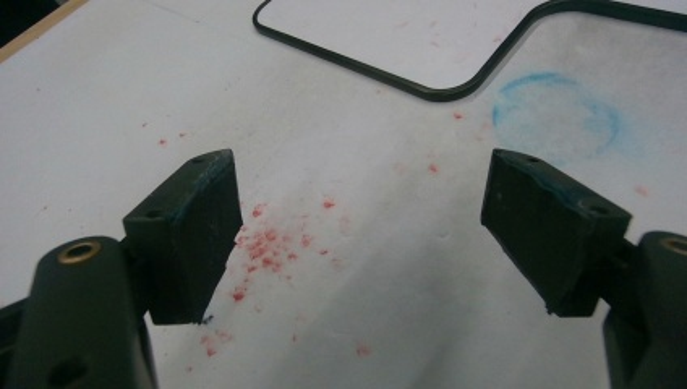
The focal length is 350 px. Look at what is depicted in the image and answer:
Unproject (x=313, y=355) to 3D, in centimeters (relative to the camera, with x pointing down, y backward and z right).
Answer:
(5.5, -12.0, -1.0)

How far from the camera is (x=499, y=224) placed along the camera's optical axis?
100 millimetres

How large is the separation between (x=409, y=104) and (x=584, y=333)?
111 mm

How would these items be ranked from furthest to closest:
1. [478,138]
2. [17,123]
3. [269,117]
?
[17,123], [269,117], [478,138]

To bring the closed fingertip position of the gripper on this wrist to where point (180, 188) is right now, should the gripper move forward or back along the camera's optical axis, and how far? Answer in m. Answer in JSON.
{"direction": "back", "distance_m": 0.023}

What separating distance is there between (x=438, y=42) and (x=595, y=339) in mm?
143

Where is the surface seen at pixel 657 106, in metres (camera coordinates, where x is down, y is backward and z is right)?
(-0.034, -0.134, 0.121)

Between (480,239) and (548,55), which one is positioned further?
(548,55)

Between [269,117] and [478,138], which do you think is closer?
[478,138]

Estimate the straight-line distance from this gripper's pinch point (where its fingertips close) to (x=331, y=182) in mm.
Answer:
47

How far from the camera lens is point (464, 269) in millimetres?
122

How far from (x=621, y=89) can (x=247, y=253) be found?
0.167 meters

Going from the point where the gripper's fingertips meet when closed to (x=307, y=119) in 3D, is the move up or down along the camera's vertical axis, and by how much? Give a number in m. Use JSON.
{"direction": "up", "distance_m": 0.033}

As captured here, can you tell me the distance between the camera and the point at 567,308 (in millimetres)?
78

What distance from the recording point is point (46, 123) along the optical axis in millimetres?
235

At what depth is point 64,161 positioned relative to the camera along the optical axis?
20.9 centimetres

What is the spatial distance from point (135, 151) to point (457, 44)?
18.2 cm

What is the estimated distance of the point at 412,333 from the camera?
11.6 cm

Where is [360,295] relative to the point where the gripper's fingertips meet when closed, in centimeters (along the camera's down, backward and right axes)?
(4.1, -1.8, 0.1)

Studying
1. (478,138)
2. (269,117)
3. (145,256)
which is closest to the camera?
(145,256)

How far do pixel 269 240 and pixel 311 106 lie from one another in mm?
74

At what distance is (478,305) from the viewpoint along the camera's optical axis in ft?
0.377

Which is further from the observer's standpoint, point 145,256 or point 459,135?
point 459,135

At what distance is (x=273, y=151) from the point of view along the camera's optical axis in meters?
0.171

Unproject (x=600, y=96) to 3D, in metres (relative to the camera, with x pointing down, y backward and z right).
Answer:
(-0.040, -0.143, 0.105)

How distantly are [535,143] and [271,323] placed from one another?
4.86 inches

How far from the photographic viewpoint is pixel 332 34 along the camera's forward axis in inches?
7.94
